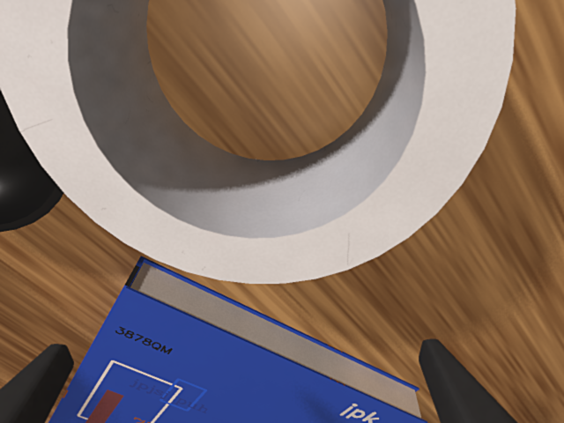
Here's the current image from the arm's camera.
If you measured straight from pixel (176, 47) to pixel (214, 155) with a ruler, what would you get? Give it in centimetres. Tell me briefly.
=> The distance of pixel (176, 47) from pixel (214, 155) is about 3.7 centimetres.
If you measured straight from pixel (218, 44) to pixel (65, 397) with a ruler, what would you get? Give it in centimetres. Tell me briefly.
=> The distance of pixel (218, 44) from pixel (65, 397) is about 19.5 centimetres.
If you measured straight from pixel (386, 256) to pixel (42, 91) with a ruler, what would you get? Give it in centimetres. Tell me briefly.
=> The distance of pixel (386, 256) from pixel (42, 91) is about 13.4 centimetres.
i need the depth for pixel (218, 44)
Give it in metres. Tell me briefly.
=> Pixel (218, 44) lies at roughly 0.126 metres from the camera.
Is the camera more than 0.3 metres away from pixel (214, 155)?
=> no
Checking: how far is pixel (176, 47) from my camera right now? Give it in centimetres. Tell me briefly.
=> Pixel (176, 47) appears at a camera distance of 12.7 centimetres.
